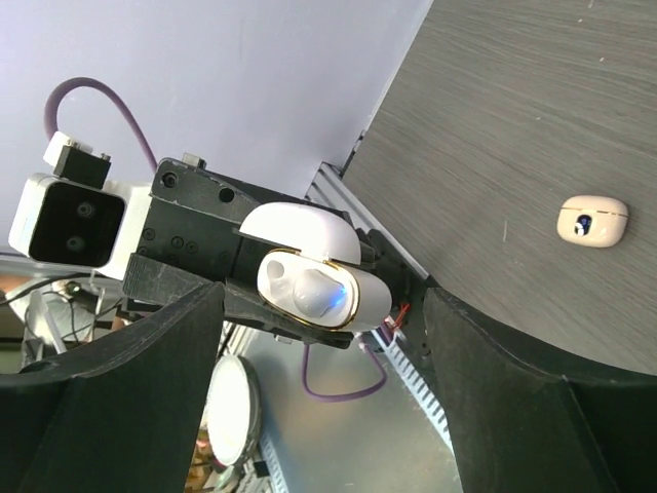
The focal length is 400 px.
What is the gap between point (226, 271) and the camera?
0.22 meters

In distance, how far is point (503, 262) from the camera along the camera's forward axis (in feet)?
1.42

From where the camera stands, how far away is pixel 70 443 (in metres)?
0.06

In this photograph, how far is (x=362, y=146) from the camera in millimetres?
665

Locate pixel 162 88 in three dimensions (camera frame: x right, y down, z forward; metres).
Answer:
(-0.238, -0.223, 0.567)

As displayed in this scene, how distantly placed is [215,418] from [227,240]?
0.76 m

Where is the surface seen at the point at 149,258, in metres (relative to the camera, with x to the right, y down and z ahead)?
(-0.089, 0.006, 0.197)

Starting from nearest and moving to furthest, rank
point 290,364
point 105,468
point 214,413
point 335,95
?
point 105,468 < point 335,95 < point 290,364 < point 214,413

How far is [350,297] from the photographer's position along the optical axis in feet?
0.43

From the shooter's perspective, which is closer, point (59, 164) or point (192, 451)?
point (192, 451)

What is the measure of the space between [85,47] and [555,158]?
1.865 ft

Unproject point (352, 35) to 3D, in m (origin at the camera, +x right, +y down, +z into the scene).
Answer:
(0.036, -0.335, 0.637)

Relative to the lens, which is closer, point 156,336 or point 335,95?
point 156,336

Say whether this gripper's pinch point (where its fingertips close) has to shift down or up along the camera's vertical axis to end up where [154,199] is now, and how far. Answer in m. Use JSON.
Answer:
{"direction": "up", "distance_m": 0.042}

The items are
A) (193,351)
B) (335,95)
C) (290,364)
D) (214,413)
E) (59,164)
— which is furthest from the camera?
(214,413)

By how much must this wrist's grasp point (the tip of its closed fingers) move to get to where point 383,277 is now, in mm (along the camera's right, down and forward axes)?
(73, 24, 382)

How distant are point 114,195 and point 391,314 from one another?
1.311 feet

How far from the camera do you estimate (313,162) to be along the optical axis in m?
0.75

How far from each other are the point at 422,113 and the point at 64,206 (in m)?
0.48

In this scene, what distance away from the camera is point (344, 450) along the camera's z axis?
0.59 metres

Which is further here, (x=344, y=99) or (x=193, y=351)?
(x=344, y=99)

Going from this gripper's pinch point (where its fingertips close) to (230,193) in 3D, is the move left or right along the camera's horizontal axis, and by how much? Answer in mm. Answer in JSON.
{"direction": "left", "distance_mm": 45}

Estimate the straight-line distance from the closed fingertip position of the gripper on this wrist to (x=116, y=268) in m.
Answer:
0.13

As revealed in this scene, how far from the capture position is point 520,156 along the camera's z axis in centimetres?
43.5

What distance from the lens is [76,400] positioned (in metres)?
0.06

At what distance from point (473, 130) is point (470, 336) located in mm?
448

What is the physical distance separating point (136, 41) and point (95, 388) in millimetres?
579
